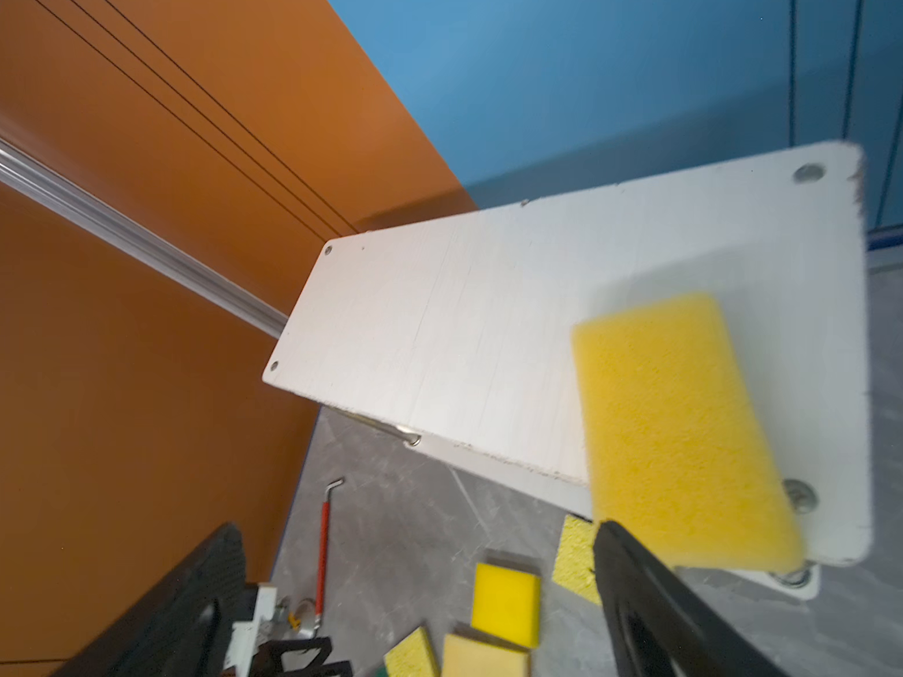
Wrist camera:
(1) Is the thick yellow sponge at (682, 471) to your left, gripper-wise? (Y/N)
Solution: N.
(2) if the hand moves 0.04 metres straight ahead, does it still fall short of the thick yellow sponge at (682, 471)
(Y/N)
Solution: Y.
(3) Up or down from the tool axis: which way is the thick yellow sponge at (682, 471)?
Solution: Down.
